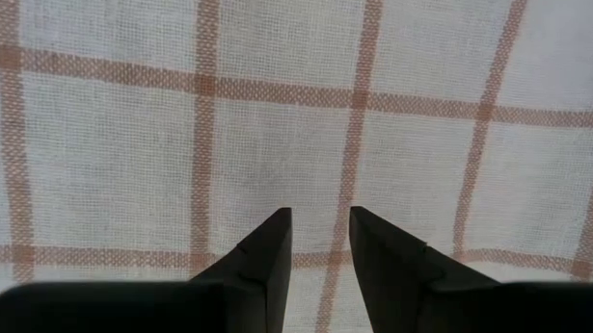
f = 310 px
Does the camera see the spot at pixel x=483, y=187 from a shorter distance than the spot at pixel x=130, y=179? Write 1 for yes and 0 for no. Answer: 0
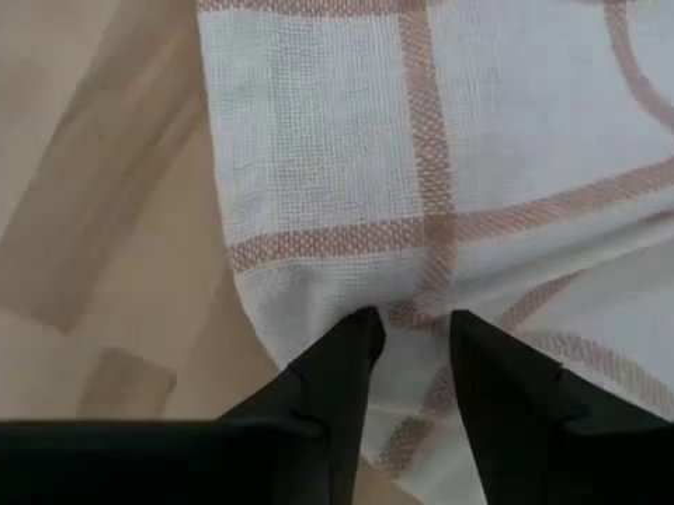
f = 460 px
Does the camera see the spot at pixel x=319, y=372 from a shorter distance than the spot at pixel x=480, y=98? Write 1 for yes and 0 for no. Answer: 1
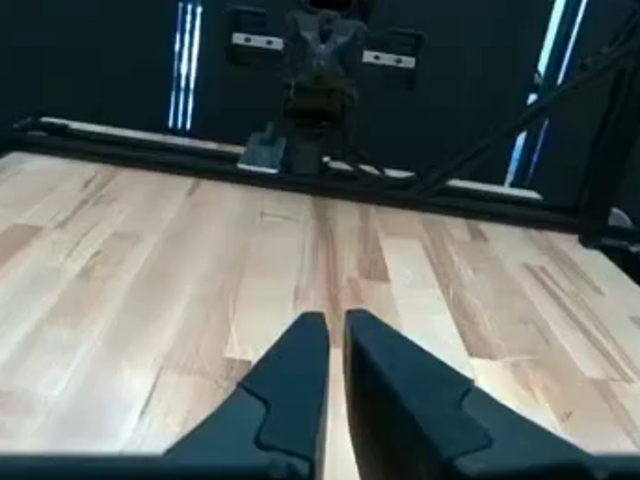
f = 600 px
Does the camera see the spot at pixel x=547, y=404 from a shorter distance than the spot at pixel x=131, y=198? Write 1 for yes and 0 for no. Answer: 1
